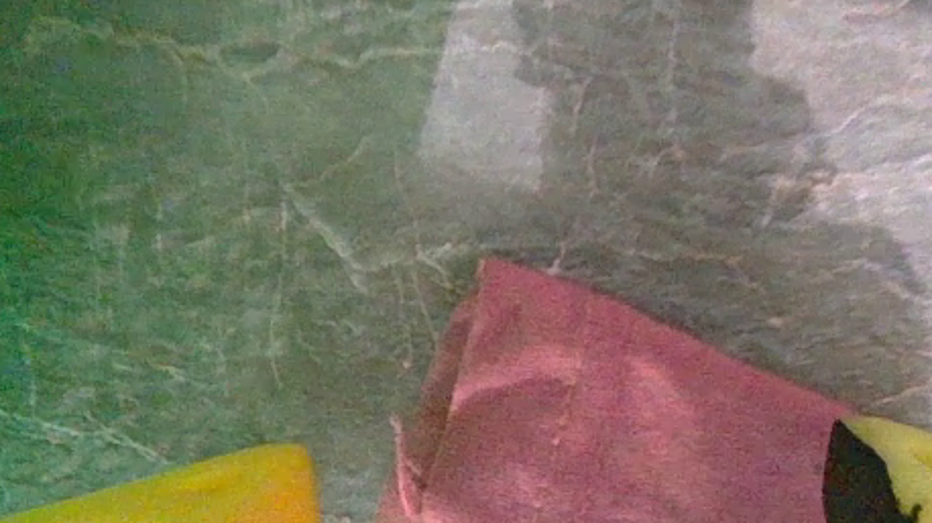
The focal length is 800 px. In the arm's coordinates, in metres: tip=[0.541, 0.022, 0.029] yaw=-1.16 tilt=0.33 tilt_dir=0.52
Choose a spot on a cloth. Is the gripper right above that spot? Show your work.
Cloth: at (605, 487)
Going straight down, the gripper lands at: (570, 429)
Offset right in the image ≈ 0.004 m
Offset up in the image ≈ -0.008 m
Image right, in the arm's axes = (cos(yaw), sin(yaw)) = (cos(-1.16), sin(-1.16)) = (0.399, -0.917)
Image up, in the arm's axes = (-sin(yaw), cos(yaw)) = (0.917, 0.399)
Move = offset right * image right + offset up * image up = 0.004 * (0.399, -0.917) + (-0.008) * (0.917, 0.399) = (-0.006, -0.007) m
Goal = tip + move = (0.541, 0.022) + (-0.006, -0.007) = (0.535, 0.015) m
Length of the move = sqrt((-0.006)^2 + (-0.007)^2) = 0.009 m
Lined up (within 0.02 m)? 0.009 < 0.02, so yes
